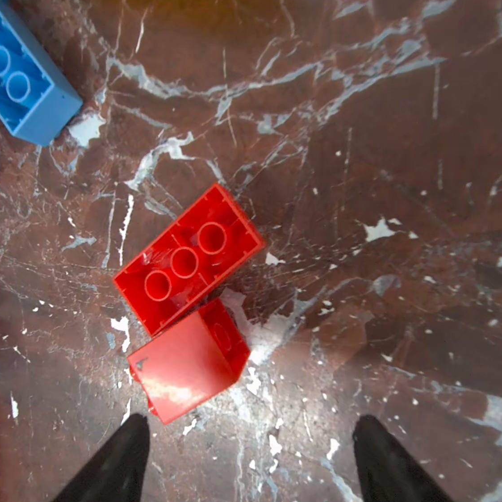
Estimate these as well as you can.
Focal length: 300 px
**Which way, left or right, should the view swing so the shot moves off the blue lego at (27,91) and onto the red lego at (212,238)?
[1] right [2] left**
1

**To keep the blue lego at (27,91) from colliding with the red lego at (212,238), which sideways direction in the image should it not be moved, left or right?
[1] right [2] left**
1

